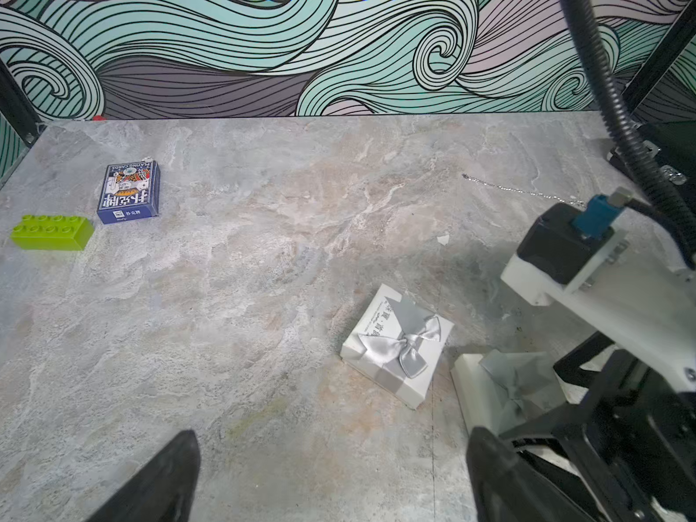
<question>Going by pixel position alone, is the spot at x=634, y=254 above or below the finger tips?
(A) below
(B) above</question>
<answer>B</answer>
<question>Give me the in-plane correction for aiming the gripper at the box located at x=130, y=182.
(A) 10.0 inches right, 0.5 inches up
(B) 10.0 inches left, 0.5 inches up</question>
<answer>B</answer>
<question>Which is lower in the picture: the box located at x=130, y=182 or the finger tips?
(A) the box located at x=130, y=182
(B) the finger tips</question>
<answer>B</answer>
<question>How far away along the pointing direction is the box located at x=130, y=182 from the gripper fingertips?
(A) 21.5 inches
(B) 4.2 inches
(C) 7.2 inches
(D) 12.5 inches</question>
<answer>D</answer>
